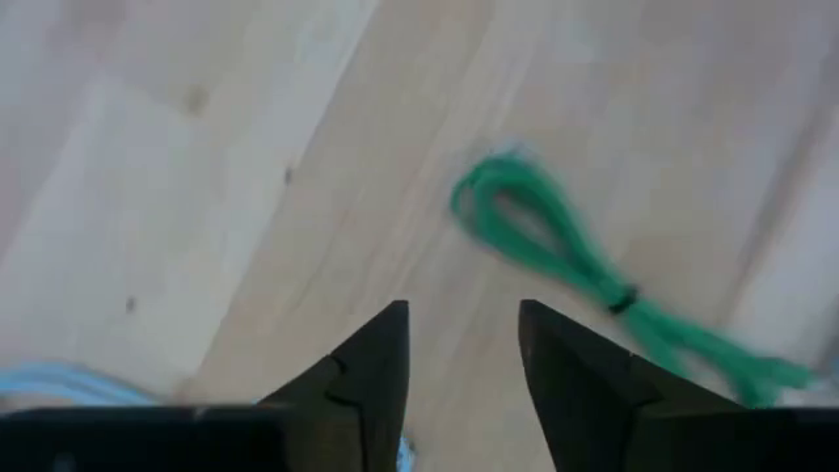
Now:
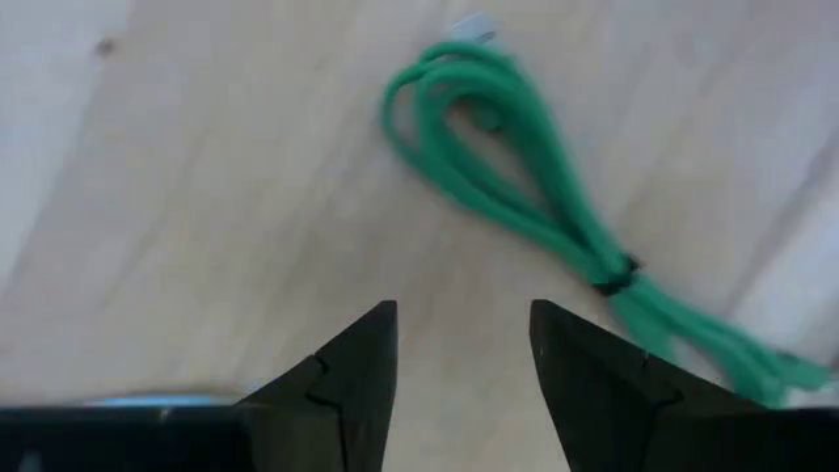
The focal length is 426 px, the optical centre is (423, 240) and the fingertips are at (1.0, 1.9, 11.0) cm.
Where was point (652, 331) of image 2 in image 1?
[656, 342]
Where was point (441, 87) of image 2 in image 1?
[488, 183]
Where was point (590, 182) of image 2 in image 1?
[595, 235]
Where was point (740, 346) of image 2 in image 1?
[731, 353]
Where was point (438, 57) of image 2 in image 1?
[485, 166]
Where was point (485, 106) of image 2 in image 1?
[517, 192]
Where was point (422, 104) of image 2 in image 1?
[478, 194]
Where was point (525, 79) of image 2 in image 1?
[541, 174]
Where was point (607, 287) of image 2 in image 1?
[616, 308]
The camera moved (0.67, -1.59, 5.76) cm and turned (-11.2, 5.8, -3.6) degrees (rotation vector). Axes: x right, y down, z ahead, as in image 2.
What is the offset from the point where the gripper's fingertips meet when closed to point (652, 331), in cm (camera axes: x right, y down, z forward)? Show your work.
Match in image 1: (656, 342)
Lens distortion: small
Corrected for the turn = (656, 342) rotated by (11.2, -5.8, 3.6) degrees = (593, 266)
Parallax in y = 266 - 331 = -65 px
Pixels from centre = 266 - 240 = 26 px
Depth = (focal length * move down - pixels from centre * move ahead) / parallax = (426 * (-1.59) - 26 * 5.76) / (-65) = (-677.34 - 149.76) / (-65) = -827.1 / (-65) = 12.7 cm
Right of the camera = (x - centre x) * depth / focal length = (652 - 423) * 12.7 / 426 = 6.8 cm
Down from the camera = (y - centre y) * depth / focal length = (331 - 240) * 12.7 / 426 = 2.7 cm
From the fingertips = (right, down, depth) - fingertips = (6.8, 2.7, 12.7) - (1.0, 1.9, 11.0) = (5.8, 0.8, 1.7) cm
Between the fingers? no
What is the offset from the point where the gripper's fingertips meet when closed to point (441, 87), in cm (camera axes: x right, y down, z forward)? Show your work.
Match in image 1: (488, 183)
Lens distortion: small, but the shift is too small to rely on once the turn is undone
Depth: about 10.1 cm
Right of the camera = (x - centre x) * depth / focal length = (441 - 423) * 10.1 / 426 = 0.4 cm
Down from the camera = (y - centre y) * depth / focal length = (87 - 240) * 10.1 / 426 = -3.6 cm
From the fingertips = (right, down, depth) - fingertips = (0.4, -3.6, 10.1) - (1.0, 1.9, 11.0) = (-0.6, -5.5, -0.9) cm
Between the fingers? no
